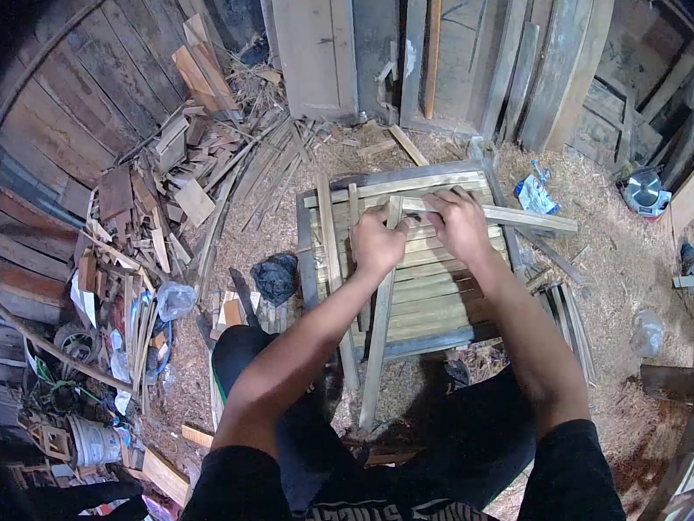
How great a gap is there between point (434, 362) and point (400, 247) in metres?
0.471

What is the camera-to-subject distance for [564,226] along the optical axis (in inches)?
14.80

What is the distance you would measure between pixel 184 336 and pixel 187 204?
0.574 metres

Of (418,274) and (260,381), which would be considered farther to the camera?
(418,274)

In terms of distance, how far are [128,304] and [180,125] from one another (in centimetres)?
89.0

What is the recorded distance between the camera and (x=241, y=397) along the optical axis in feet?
0.878

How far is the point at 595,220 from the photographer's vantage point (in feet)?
2.164

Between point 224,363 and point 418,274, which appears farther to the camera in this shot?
point 418,274

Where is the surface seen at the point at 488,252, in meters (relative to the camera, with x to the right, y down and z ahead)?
(0.214, -0.013, 0.366)

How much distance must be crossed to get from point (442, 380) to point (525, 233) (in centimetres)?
52.7

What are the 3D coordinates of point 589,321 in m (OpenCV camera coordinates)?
(0.801, 0.199, 0.596)

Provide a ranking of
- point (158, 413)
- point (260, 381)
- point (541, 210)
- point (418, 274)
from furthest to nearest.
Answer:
1. point (158, 413)
2. point (541, 210)
3. point (418, 274)
4. point (260, 381)

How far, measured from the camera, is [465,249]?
369mm

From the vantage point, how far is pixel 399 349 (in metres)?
0.421

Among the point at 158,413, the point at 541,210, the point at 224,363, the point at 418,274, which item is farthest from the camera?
the point at 158,413

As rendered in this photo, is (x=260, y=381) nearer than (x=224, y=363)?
Yes

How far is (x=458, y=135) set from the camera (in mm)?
866

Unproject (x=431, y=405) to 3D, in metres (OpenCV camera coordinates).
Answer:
(0.223, 0.393, 0.624)

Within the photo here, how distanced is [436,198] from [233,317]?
747mm

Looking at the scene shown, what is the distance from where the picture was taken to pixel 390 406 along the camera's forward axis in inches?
26.78

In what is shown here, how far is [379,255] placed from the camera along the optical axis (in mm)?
365

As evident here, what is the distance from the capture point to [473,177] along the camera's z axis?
464 mm

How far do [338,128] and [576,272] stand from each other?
1.050 m
